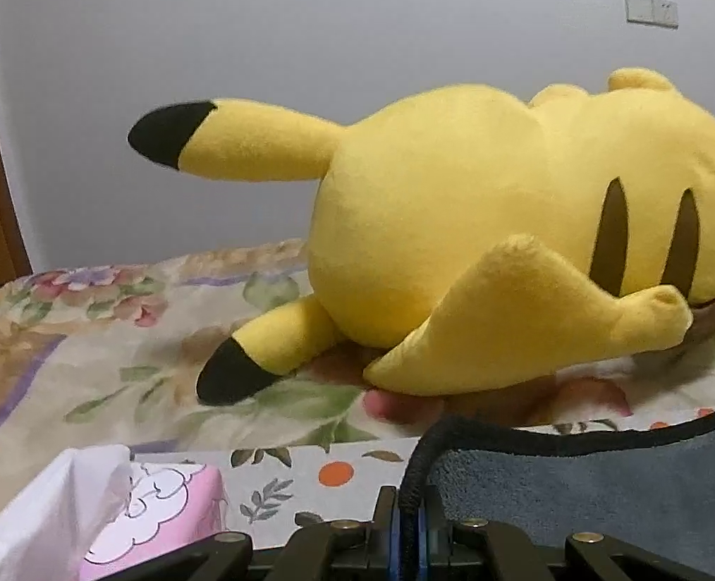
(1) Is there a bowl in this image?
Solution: No
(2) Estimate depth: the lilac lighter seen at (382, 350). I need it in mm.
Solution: I can't find the lilac lighter in this picture.
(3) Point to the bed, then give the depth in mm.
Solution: (57, 339), 519 millimetres
